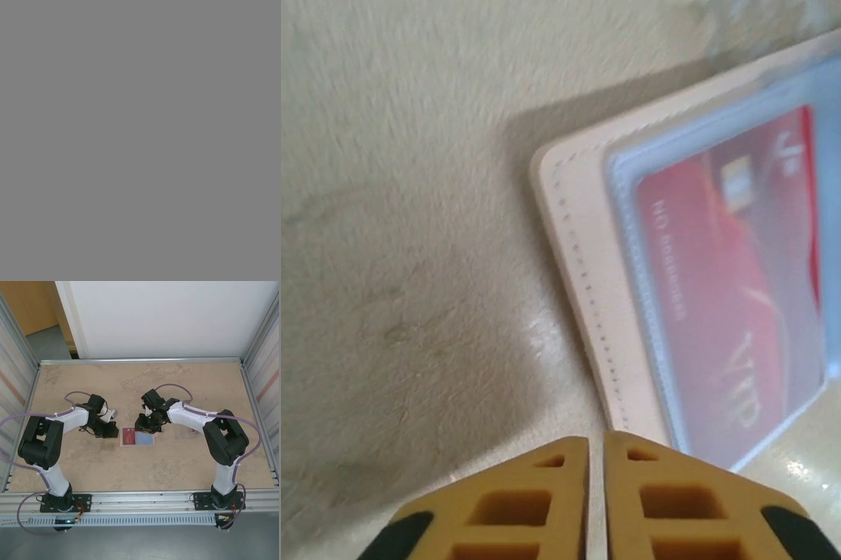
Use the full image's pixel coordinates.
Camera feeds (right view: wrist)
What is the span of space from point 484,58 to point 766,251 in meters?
0.077

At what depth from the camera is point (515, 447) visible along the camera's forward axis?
0.103 m

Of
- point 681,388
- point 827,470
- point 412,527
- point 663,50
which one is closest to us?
point 412,527

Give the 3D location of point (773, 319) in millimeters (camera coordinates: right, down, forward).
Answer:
(56, 10, 121)

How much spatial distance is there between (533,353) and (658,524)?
46 millimetres

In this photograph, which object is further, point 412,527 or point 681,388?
point 681,388

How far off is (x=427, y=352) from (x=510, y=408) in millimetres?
23

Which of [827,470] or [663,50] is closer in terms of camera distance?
[663,50]

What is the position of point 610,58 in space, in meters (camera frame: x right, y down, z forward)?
(0.009, -0.042, 0.088)

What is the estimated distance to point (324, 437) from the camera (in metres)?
0.083

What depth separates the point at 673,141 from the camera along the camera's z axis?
9.4 centimetres

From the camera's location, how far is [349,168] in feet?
0.242

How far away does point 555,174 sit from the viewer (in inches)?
3.33

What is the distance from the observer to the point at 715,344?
0.372 feet

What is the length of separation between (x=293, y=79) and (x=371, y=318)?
3.7 centimetres

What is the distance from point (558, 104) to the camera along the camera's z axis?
8.6 centimetres

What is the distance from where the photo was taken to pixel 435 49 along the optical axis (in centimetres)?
7.5

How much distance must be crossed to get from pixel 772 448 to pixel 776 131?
103 mm

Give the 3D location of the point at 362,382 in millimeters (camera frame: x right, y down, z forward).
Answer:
(-34, 18, 84)

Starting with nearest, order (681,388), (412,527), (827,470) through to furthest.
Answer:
(412,527) < (681,388) < (827,470)

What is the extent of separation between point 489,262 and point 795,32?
0.294ft

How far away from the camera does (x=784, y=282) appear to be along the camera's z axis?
0.390 ft

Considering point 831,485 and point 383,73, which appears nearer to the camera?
point 383,73
